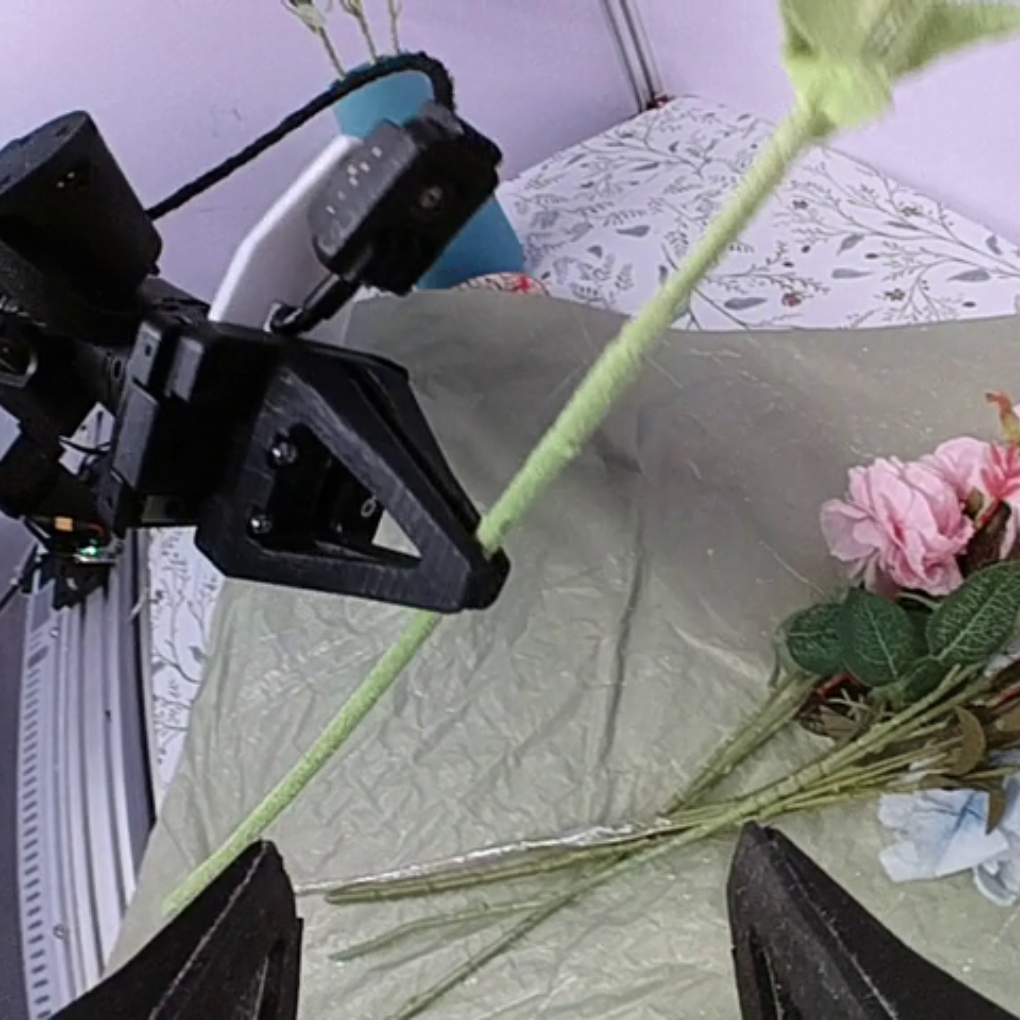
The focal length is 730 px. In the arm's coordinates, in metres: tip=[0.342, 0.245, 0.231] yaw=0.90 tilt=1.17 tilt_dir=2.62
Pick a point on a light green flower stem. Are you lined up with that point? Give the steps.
Light green flower stem: at (566, 430)
Where the gripper would land if lowered vertically: (698, 955)
Gap right in the image ~ 0.009 m (as if seen from straight overhead; perspective puts the point's pixel left of the landing spot)
Gap up in the image ~ 0.103 m
Image right, in the arm's axes = (cos(yaw), sin(yaw)) = (cos(0.90), sin(0.90)) = (0.622, 0.783)
Image up, in the arm's axes = (-sin(yaw), cos(yaw)) = (-0.783, 0.622)
Move = gap right * image right + gap up * image up = 0.009 * (0.622, 0.783) + 0.103 * (-0.783, 0.622) = (-0.075, 0.071) m
New position = tip + move = (0.342, 0.245) + (-0.075, 0.071) = (0.267, 0.316) m
Length of the move = sqrt((-0.075)**2 + 0.071**2) = 0.103 m
Lined up (within 0.02 m)? 0.103 >= 0.02, so no
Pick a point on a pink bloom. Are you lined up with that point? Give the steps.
Pink bloom: at (899, 530)
Where the gripper would land if lowered vertically: (698, 955)
Gap right in the image ~ 0.116 m
Gap up in the image ~ 0.146 m
Image right, in the arm's axes = (cos(yaw), sin(yaw)) = (cos(0.90), sin(0.90)) = (0.622, 0.783)
Image up, in the arm's axes = (-sin(yaw), cos(yaw)) = (-0.783, 0.622)
Move = gap right * image right + gap up * image up = 0.116 * (0.622, 0.783) + 0.146 * (-0.783, 0.622) = (-0.042, 0.182) m
New position = tip + move = (0.342, 0.245) + (-0.042, 0.182) = (0.300, 0.427) m
Length of the move = sqrt((-0.042)**2 + 0.182**2) = 0.187 m
Lined up (within 0.02 m)? 0.187 >= 0.02, so no
